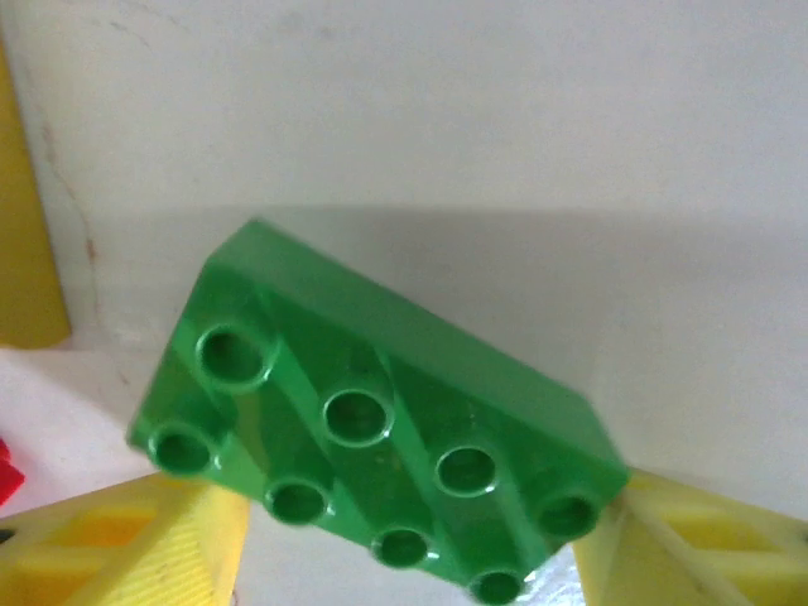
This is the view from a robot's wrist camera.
(1) Looking at this wrist-camera photo, should the end effector go up or down to be pointed right at the green eight-stud brick? Reply in plain English.
Solution: In the camera picture, the vertical way to aim at the green eight-stud brick is up.
